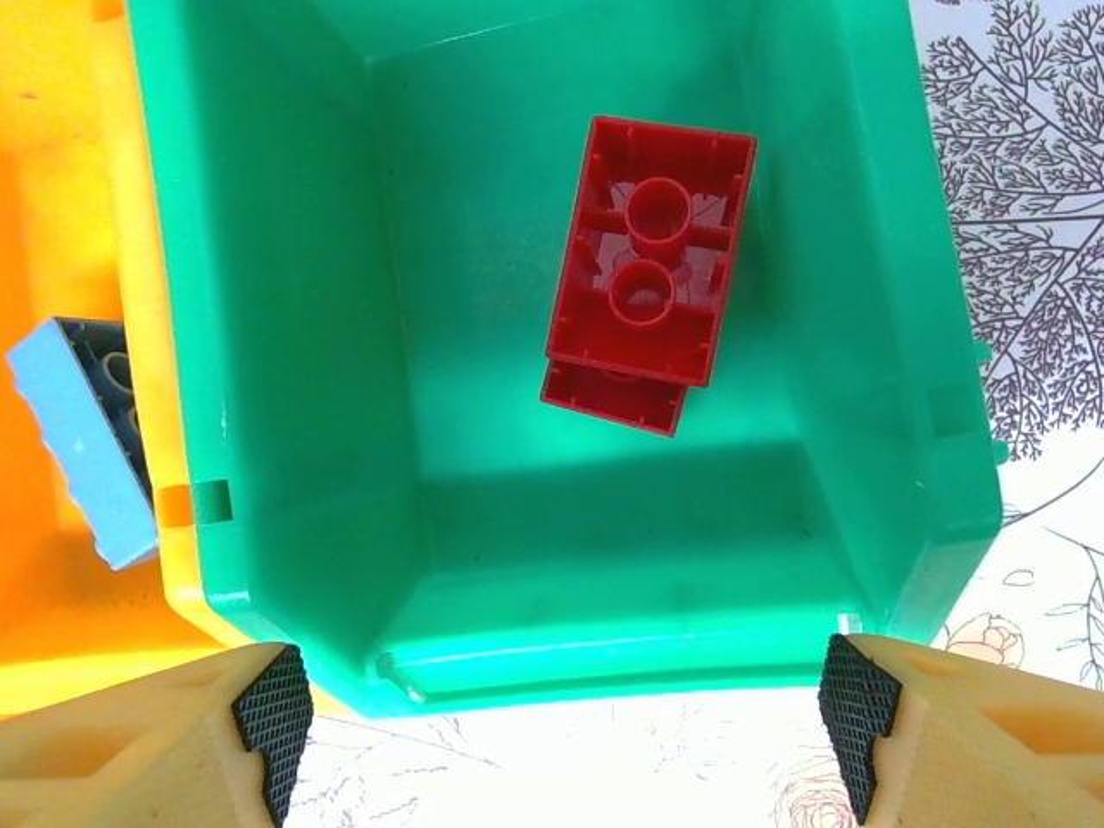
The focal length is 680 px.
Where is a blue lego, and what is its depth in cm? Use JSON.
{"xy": [71, 370], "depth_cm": 16.7}
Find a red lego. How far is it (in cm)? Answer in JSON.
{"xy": [661, 202], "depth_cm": 13.4}
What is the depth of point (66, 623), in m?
0.177
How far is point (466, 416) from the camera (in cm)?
18.0
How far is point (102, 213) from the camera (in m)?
0.202
